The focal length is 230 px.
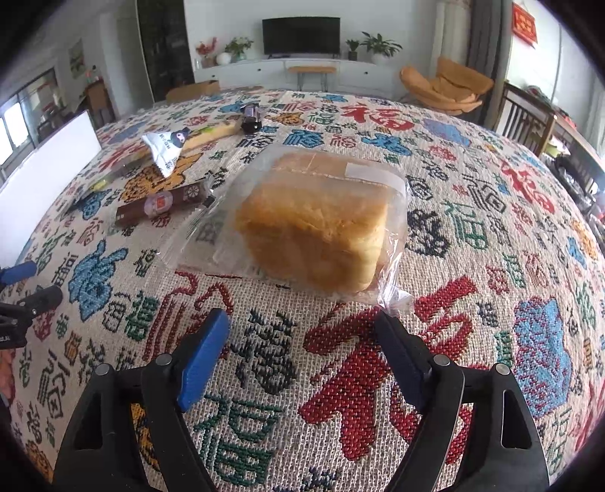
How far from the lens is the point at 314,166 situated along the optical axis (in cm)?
12.6

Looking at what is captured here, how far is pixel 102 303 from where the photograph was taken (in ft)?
0.402

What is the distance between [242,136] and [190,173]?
0.089 metres

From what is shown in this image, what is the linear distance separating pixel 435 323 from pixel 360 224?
3.02 inches

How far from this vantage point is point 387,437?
0.258 feet

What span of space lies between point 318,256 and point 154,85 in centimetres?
377.2

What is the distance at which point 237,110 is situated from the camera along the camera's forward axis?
1.124 feet

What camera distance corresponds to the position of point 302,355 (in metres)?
0.108

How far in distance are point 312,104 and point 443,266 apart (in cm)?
33.9

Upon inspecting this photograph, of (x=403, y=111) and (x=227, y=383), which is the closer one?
(x=227, y=383)

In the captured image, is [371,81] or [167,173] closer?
[167,173]

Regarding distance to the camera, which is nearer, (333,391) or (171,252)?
(333,391)

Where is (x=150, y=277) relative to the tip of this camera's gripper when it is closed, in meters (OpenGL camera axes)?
(-0.104, 0.018, -0.008)

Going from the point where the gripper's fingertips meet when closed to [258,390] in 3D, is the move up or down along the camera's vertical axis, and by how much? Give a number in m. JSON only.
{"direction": "down", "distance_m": 0.030}

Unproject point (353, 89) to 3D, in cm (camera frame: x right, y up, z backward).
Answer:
(58.5, 175.6, -205.4)

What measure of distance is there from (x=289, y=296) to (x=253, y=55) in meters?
3.060

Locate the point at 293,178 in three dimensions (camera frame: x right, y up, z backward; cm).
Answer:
(-0.3, 3.8, -11.8)

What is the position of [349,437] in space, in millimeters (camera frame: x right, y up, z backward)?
(23, -86, -81)

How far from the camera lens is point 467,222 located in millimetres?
164

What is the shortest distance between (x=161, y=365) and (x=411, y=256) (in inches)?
5.95

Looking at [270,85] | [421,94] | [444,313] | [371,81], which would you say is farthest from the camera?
[270,85]

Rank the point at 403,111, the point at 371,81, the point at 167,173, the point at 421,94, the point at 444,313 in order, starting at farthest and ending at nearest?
the point at 371,81
the point at 421,94
the point at 403,111
the point at 167,173
the point at 444,313

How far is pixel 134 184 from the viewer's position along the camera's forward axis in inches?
8.46

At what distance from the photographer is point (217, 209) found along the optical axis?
176 millimetres

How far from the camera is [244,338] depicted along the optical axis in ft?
0.372

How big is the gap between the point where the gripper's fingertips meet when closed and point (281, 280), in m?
0.024

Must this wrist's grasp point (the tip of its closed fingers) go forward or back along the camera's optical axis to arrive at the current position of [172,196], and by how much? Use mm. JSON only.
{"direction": "forward", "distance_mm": 38}
